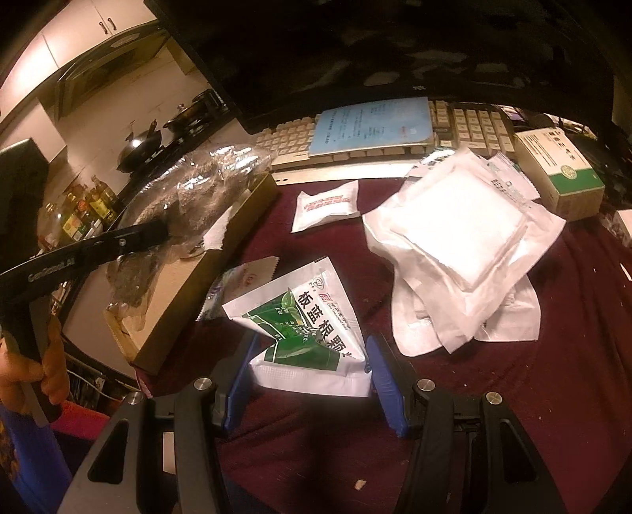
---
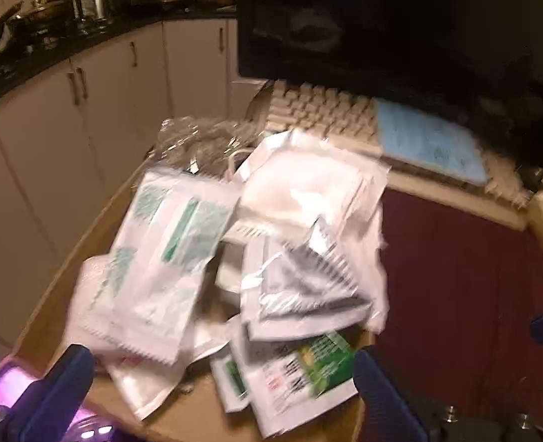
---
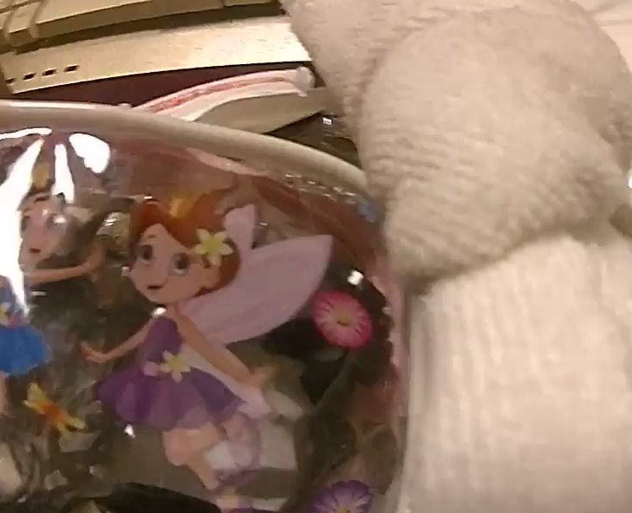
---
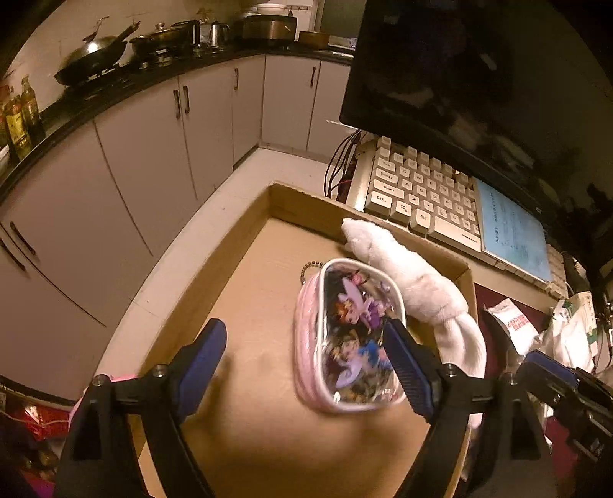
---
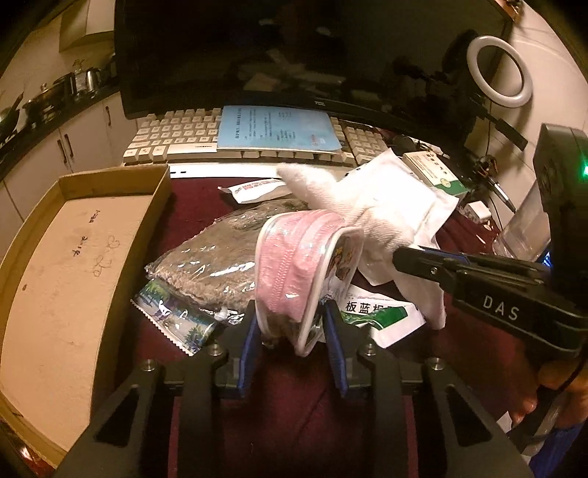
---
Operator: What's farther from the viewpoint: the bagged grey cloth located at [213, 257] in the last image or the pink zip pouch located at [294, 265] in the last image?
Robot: Probably the bagged grey cloth.
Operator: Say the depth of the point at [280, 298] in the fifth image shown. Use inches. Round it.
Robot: Roughly 4 in.
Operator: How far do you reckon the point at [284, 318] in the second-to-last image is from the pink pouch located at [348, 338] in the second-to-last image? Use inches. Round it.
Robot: Around 2 in.
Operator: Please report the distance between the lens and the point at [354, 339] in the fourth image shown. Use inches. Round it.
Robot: The point at [354, 339] in the fourth image shown sits about 5 in away.
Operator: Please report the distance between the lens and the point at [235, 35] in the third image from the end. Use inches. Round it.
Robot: That's 9 in.
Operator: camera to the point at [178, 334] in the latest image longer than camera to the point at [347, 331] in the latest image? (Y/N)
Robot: Y
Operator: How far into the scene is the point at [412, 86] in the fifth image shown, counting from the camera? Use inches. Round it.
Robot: Estimated at 12 in.
